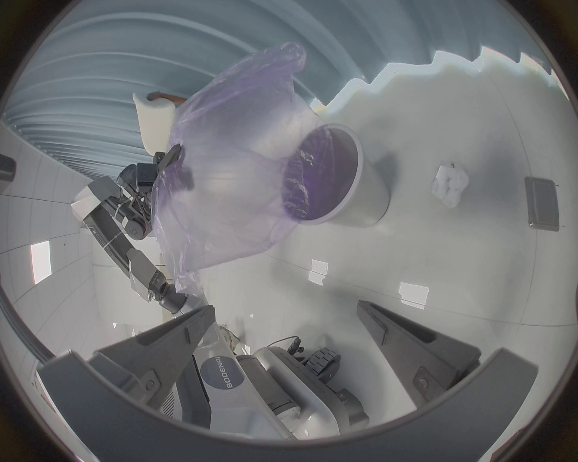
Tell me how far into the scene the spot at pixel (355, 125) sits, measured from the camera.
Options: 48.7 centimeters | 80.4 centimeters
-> 48.7 centimeters
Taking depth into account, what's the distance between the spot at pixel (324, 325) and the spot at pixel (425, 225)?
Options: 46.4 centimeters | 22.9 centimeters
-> 46.4 centimeters
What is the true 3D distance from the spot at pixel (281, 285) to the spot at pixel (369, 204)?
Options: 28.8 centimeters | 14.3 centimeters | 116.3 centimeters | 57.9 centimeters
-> 57.9 centimeters
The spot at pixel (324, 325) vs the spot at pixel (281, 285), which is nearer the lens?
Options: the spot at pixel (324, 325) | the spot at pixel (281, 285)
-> the spot at pixel (324, 325)
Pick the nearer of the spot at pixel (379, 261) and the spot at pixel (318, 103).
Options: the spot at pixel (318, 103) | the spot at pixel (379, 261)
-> the spot at pixel (379, 261)
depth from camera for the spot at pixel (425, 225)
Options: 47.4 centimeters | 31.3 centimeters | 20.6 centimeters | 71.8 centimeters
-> 31.3 centimeters
